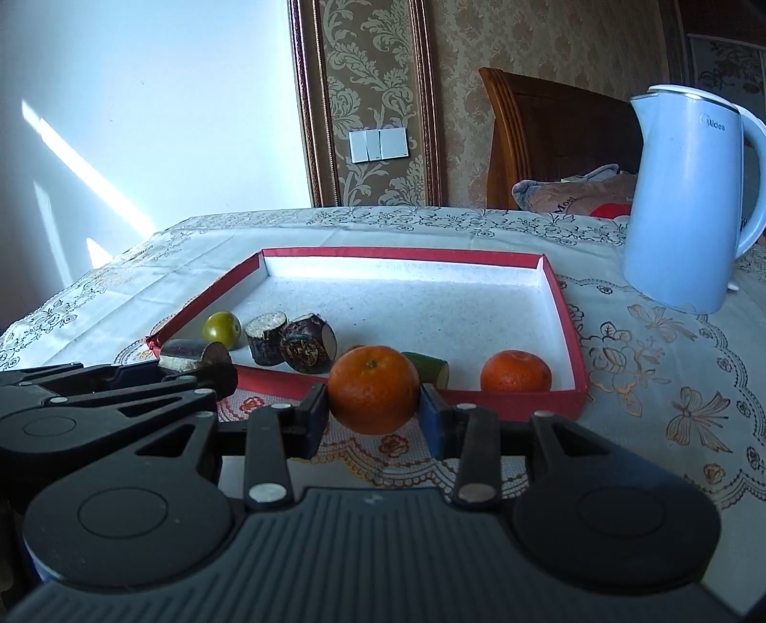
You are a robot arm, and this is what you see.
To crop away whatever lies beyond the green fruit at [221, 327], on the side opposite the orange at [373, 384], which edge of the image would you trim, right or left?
left

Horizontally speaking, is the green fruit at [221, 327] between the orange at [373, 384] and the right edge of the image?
no

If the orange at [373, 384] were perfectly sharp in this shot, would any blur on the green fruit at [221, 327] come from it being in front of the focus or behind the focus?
behind the focus

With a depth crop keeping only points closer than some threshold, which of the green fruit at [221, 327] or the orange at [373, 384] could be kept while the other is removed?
the orange

